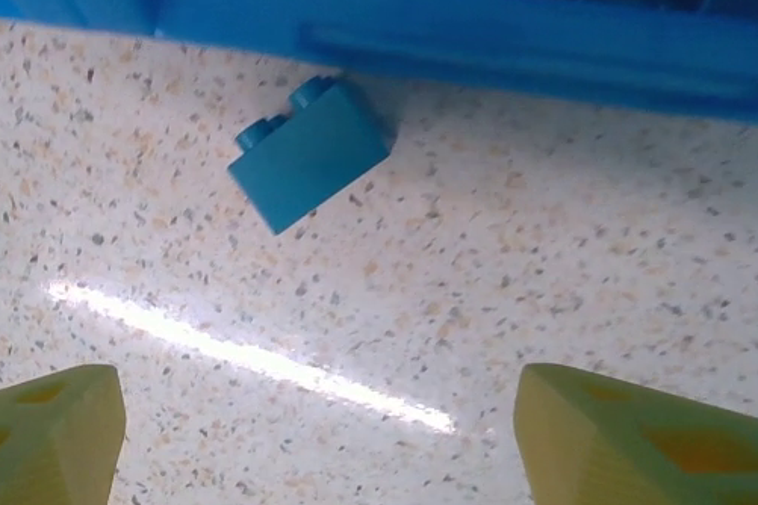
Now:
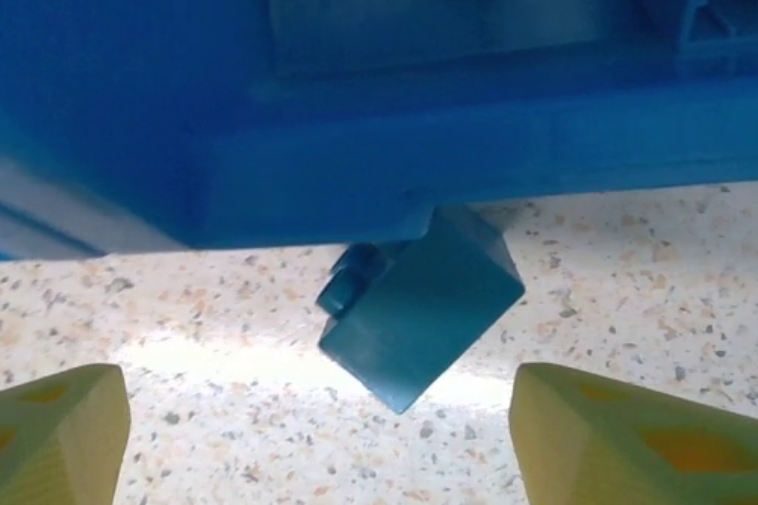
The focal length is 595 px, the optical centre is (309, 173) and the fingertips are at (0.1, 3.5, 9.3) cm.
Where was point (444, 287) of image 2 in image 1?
[329, 141]
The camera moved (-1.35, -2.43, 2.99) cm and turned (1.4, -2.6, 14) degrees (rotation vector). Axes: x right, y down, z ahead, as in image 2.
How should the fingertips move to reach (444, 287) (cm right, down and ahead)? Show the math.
Match in image 1: (329, 141)
Lens distortion: small
Corrected for the turn = (329, 141) rotated by (-1.4, 2.6, -14) degrees = (349, 148)
Parallax in y = 148 - 287 = -139 px
Pixels from centre = 148 - 173 = -25 px
Depth = (focal length · move down - pixels from centre · move ahead) / parallax = (595 · (-2.43) - (-25) · 2.99) / (-139) = (-1445.85 - (-74.75)) / (-139) = -1371.1 / (-139) = 9.9 cm
Right of the camera = (x - centre x) · depth / focal length = (444 - 309) · 9.9 / 595 = 2.2 cm
Down from the camera = (y - centre y) · depth / focal length = (287 - 173) · 9.9 / 595 = 1.9 cm
From the fingertips = (right, down, depth) - fingertips = (2.2, 1.9, 9.9) - (0.1, 3.5, 9.3) = (2.1, -1.6, 0.6) cm
Between the fingers? maybe
